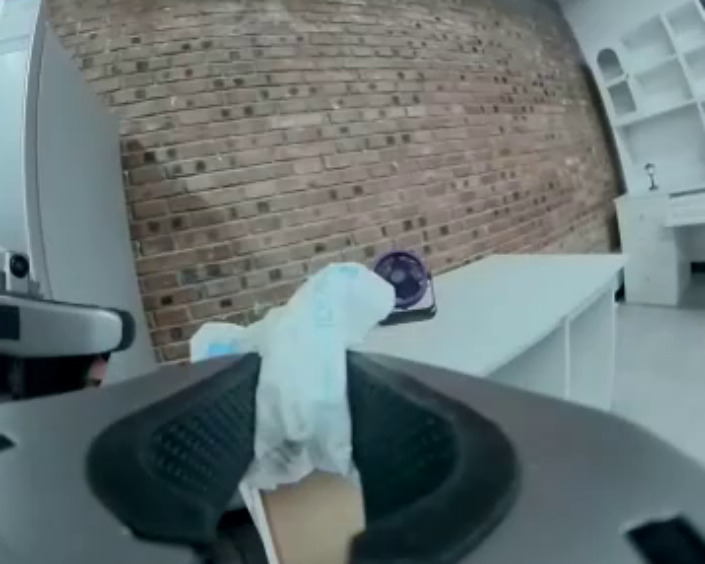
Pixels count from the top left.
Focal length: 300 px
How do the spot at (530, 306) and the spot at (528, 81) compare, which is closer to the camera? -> the spot at (530, 306)
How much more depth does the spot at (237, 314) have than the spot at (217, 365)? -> 0.839 m
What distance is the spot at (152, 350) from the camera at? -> 0.798 m
